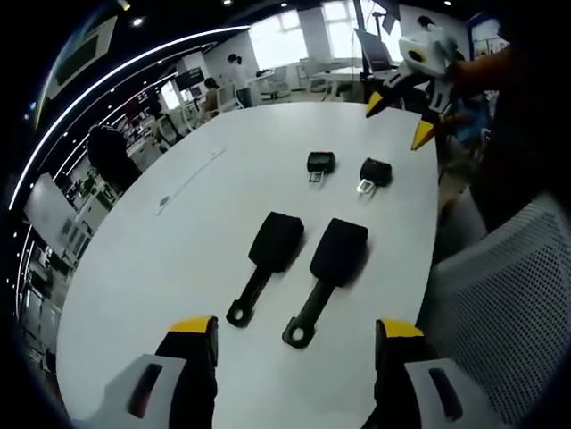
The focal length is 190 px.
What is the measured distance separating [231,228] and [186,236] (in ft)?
0.347

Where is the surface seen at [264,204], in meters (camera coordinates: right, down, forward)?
(-0.052, -0.041, 0.327)

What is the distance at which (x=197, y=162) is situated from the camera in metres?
0.530

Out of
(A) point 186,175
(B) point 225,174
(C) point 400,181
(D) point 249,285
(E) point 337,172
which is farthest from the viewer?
(A) point 186,175

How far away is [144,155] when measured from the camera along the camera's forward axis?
184.5 centimetres

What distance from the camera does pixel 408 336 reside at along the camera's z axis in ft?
0.240

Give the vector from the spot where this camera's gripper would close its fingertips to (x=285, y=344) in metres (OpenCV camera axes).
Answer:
(-0.013, 0.073, 0.069)

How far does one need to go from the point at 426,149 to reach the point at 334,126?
0.258 meters

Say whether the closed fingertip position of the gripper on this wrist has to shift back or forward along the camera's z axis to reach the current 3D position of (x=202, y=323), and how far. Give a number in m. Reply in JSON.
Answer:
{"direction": "back", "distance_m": 0.030}

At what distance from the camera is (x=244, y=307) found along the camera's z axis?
8.43 inches

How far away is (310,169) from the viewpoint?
34.4 centimetres

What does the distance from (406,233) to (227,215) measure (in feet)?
0.982

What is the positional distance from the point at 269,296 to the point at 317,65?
3.066 meters

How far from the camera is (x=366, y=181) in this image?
29.9 cm

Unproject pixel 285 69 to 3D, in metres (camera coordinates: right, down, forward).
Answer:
(-0.164, -3.185, 2.810)

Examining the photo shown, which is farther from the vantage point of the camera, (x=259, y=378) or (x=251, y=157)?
(x=251, y=157)

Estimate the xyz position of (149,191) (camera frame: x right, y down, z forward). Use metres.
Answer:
(-0.521, -0.130, 0.526)

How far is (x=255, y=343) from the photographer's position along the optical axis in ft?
0.625

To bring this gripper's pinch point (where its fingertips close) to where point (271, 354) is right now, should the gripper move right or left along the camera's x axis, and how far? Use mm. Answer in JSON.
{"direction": "left", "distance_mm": 29}

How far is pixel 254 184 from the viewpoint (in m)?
0.370

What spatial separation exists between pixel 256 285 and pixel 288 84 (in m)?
4.135

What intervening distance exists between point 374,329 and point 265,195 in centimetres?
27.9

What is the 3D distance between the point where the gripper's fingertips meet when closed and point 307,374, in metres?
0.108

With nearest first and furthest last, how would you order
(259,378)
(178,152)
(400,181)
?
(259,378), (400,181), (178,152)

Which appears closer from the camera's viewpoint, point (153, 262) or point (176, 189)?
point (153, 262)

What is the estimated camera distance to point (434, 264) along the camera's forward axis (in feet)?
0.652
